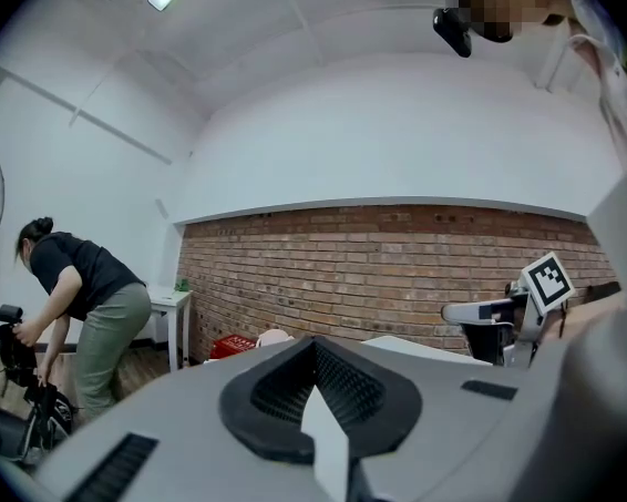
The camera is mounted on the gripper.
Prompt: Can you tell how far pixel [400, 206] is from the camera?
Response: 86.3 cm.

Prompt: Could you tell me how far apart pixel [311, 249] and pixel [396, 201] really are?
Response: 54.6 cm.

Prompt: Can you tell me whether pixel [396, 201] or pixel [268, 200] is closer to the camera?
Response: Pixel [396, 201].

